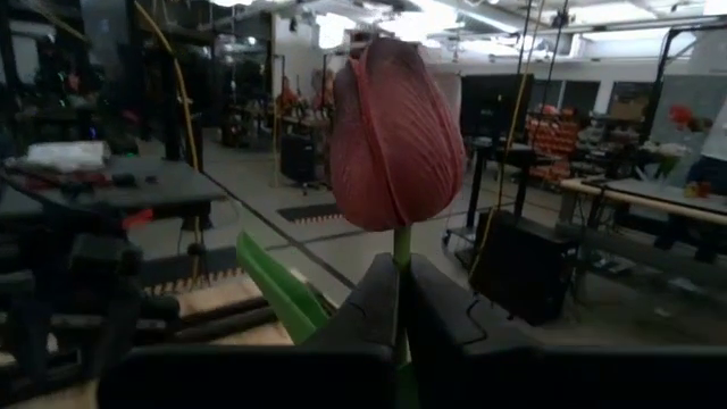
Prompt: closer to camera: pixel column 528, row 247 or pixel column 257, row 164?
Response: pixel column 528, row 247

Prompt: How far back from the lens is pixel column 327, row 265?
Response: 2.69 m

Prompt: How far does the camera sit from pixel column 289, row 157?
Response: 4.74 m

Prompt: Distance between pixel column 327, row 265 and pixel column 257, row 164 please
Response: 3.07 m

Prompt: For this image, determine the depth of pixel column 682, row 152.
Response: 2.26 m

